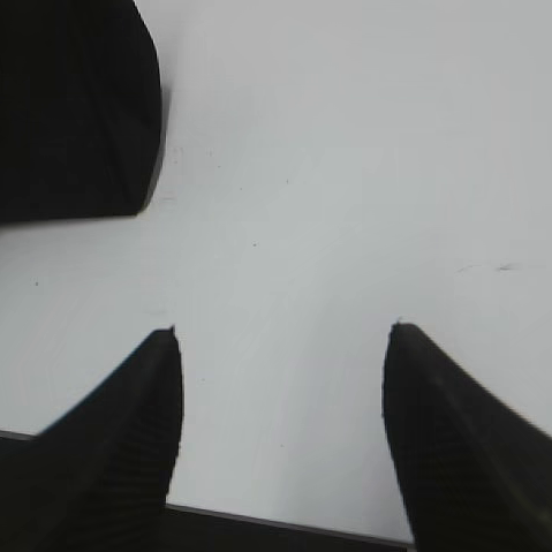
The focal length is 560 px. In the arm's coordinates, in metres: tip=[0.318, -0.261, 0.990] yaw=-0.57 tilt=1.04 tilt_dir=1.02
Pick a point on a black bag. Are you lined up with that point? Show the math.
Black bag: pixel (58, 103)
Going straight down, the gripper lands at: (296, 538)
Offset right in the picture ≈ -0.139 m
Offset up in the picture ≈ 0.234 m
Picture right, in the arm's axes = (cos(yaw), sin(yaw)) = (cos(-0.57), sin(-0.57)) = (0.842, -0.540)
Picture up, in the arm's axes = (-sin(yaw), cos(yaw)) = (0.540, 0.842)
Move = offset right × picture right + offset up × picture up = -0.139 × (0.842, -0.540) + 0.234 × (0.540, 0.842) = (0.009, 0.272) m
New position = tip + move = (0.318, -0.261) + (0.009, 0.272) = (0.327, 0.011) m
Length of the move = √(0.009² + 0.272²) = 0.272 m
Lined up (within 0.02 m)? 0.272 ≥ 0.02, so no
